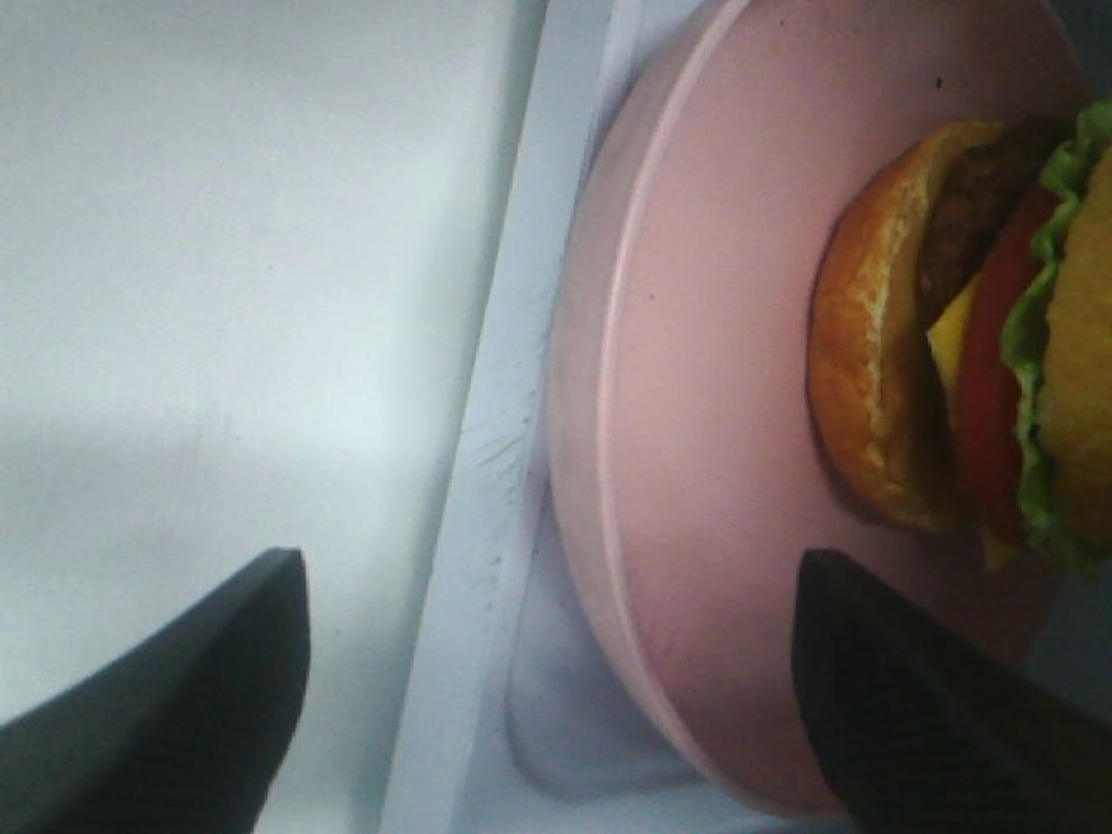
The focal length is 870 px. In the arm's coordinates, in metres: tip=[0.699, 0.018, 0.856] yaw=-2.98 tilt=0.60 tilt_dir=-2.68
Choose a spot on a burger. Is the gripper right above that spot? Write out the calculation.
Burger: pixel (885, 350)
Spot straight below the gripper: (303, 441)
Error right in the image ≈ 0.107 m
Error up in the image ≈ 0.024 m
Image right, in the arm's axes = (cos(yaw), sin(yaw)) = (cos(-2.98), sin(-2.98)) = (-0.987, -0.161)
Image up, in the arm's axes = (-sin(yaw), cos(yaw)) = (0.161, -0.987)
Move = error right × image right + error up × image up = 0.107 × (-0.987, -0.161) + 0.024 × (0.161, -0.987) = (-0.102, -0.041) m
Goal = tip + move = (0.699, 0.018) + (-0.102, -0.041) = (0.597, -0.023) m
Distance to move = √((-0.102)² + (-0.041)²) = 0.110 m
Lined up (within 0.02 m)? 0.110 ≥ 0.02, so no
